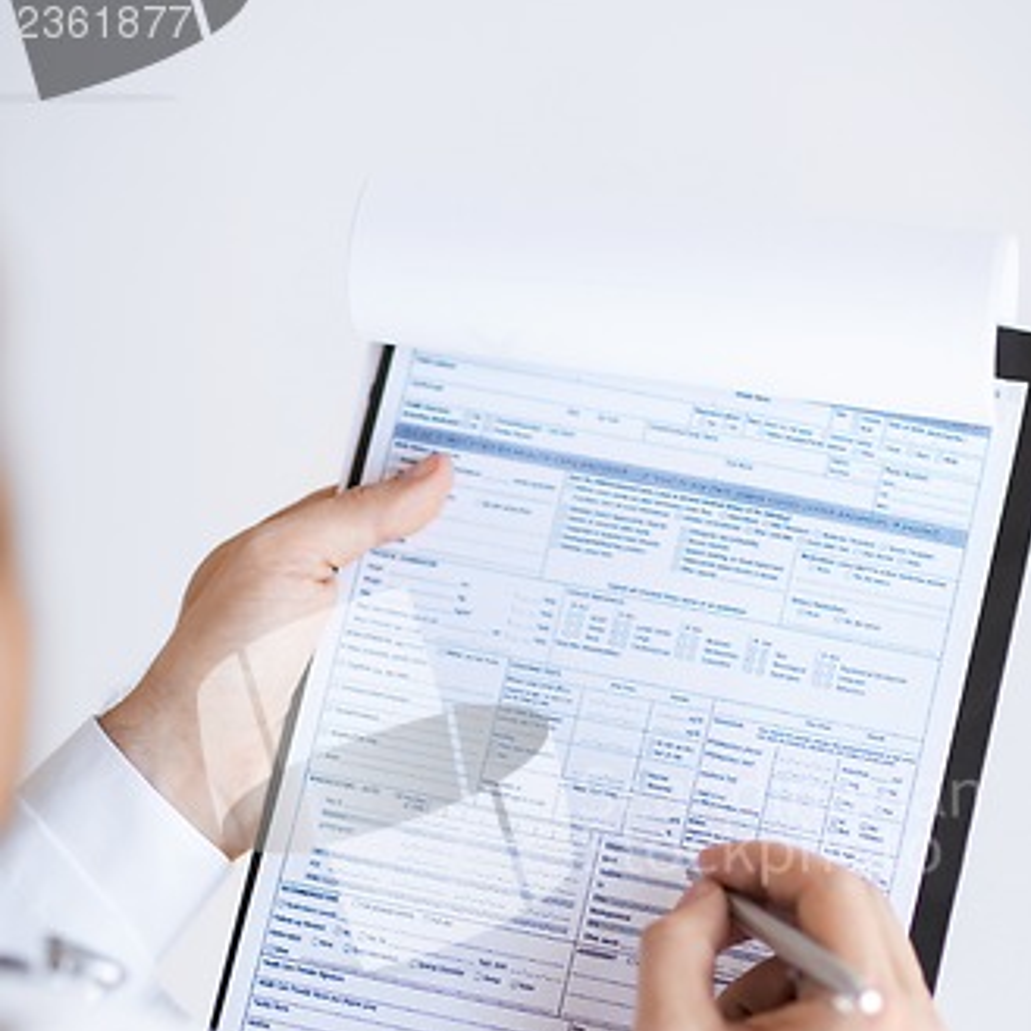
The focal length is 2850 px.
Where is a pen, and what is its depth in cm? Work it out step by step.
Position in the image: (806, 957)
Edge pixels: (725, 894), (879, 1013)
Size in pixels = √((879 − 725)² + (1013 − 894)²) = 195 px
Actual size ≈ 5.7 cm
Distance from the camera = focal length × actual size ÷ size in pixels = 2850 × 5.7 ÷ 195 = 83.3 cm
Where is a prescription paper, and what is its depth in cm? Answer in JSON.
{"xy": [596, 744], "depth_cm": 92.7}
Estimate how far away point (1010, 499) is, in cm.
91.2
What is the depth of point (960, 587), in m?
0.912
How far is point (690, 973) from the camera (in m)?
0.851
